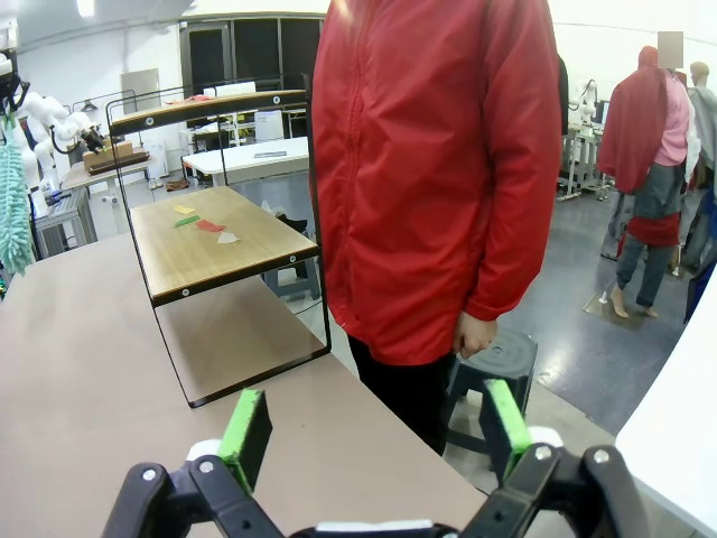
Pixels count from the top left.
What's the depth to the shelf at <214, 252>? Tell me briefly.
About 0.48 m.
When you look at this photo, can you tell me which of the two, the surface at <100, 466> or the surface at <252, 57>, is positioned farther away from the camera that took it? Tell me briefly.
The surface at <252, 57> is farther.
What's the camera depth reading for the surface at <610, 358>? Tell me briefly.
Estimated at 1.74 m.
